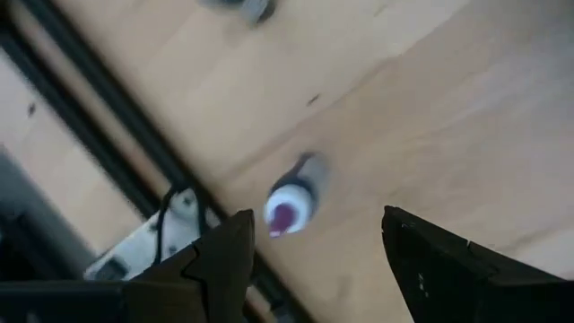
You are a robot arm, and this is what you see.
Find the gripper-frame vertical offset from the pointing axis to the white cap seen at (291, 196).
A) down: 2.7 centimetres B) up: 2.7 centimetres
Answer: A)
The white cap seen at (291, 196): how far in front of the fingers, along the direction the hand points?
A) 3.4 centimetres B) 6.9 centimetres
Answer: B)
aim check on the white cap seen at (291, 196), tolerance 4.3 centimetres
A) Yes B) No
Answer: A)
